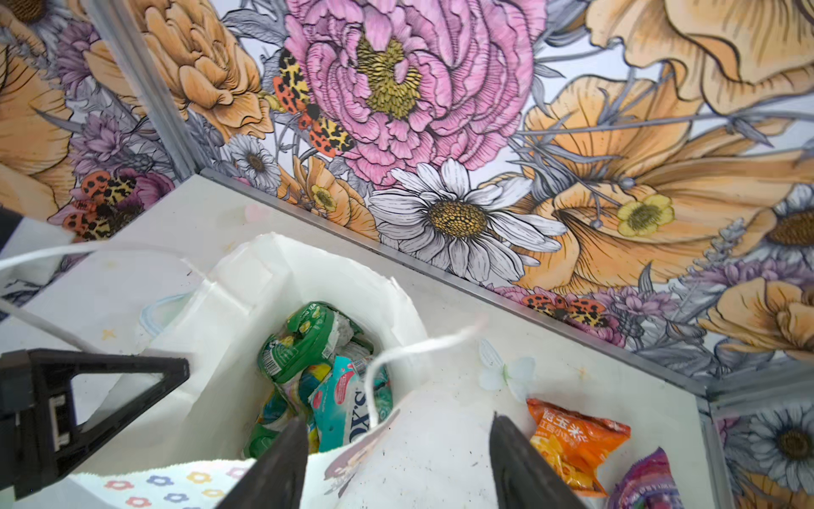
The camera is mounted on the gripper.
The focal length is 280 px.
end effector to the orange snack packet axial (cm) = 18.1
lateral and vertical end effector move to the orange snack packet (cm; count right and down as positive) = [+24.0, +27.5]
